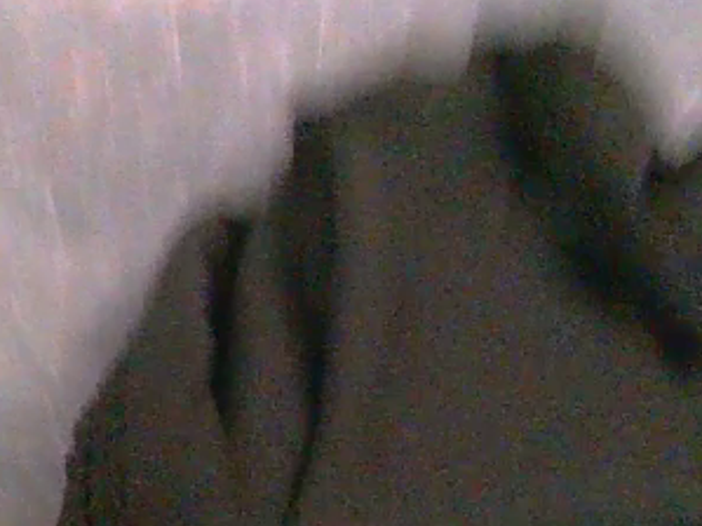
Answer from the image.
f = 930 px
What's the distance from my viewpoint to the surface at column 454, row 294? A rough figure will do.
8 in.

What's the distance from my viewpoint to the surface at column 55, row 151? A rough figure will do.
7 in.

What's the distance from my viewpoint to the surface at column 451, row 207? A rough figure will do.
9 in.

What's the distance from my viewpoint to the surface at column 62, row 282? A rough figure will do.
7 in.

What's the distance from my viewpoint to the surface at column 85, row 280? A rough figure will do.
7 in.

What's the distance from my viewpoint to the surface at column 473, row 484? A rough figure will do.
8 in.

